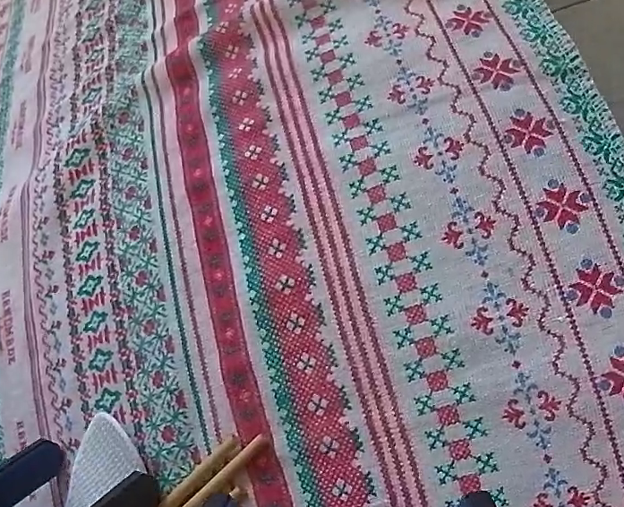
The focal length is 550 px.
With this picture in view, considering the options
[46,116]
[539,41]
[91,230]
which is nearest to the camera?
[539,41]

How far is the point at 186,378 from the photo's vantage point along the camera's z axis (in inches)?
8.01

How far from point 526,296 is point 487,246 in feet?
0.068

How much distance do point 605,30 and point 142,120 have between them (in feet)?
1.650

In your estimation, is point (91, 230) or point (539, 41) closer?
point (539, 41)

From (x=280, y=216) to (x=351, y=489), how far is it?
101 mm

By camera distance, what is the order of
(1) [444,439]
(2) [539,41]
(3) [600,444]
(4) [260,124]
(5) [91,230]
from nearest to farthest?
(3) [600,444] → (1) [444,439] → (2) [539,41] → (4) [260,124] → (5) [91,230]

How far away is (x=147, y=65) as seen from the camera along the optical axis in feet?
0.912

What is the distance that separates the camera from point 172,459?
19.6cm

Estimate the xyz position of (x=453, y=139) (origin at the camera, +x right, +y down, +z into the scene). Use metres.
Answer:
(0.048, -0.041, 0.185)

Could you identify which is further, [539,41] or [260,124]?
[260,124]

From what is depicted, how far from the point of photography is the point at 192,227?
22.3 cm

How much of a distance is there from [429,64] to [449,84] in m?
0.014

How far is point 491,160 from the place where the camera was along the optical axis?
177 millimetres

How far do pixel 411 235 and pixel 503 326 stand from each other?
0.044 m

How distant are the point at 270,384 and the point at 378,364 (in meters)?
0.039

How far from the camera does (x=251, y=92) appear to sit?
229mm

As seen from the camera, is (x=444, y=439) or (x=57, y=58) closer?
(x=444, y=439)

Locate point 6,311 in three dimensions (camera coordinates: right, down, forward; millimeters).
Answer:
(-166, 24, 265)

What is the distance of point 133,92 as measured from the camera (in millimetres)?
259

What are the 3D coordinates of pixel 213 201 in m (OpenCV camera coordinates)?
(-0.040, -0.022, 0.221)

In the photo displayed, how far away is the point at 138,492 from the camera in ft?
0.596

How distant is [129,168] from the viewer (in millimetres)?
251
